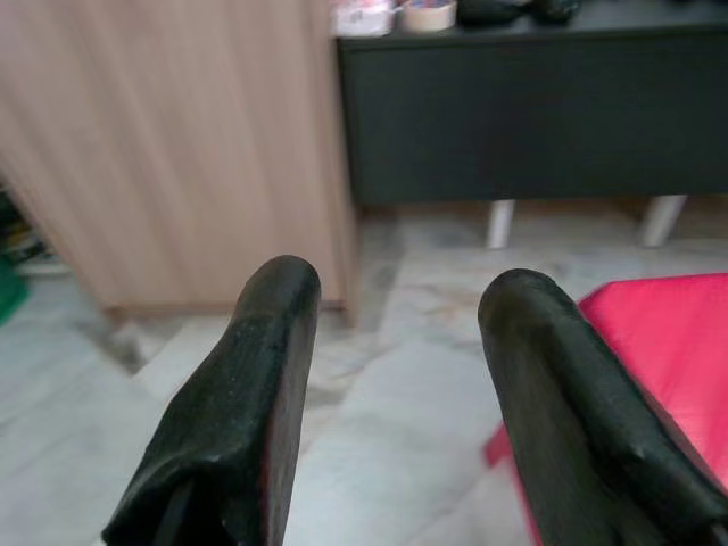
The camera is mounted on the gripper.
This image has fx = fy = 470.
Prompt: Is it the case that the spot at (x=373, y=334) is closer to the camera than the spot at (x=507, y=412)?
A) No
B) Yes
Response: A)

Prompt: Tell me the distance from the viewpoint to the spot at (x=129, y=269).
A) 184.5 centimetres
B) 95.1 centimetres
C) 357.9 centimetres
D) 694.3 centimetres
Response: B)

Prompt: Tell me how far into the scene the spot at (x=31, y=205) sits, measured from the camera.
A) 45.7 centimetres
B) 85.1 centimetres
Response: B)

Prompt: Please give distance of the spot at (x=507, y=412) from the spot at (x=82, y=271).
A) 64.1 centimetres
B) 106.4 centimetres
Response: B)

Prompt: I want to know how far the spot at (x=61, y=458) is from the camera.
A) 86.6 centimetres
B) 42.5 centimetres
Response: A)

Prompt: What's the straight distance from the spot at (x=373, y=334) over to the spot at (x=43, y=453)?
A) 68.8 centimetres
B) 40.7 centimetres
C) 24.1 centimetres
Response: A)

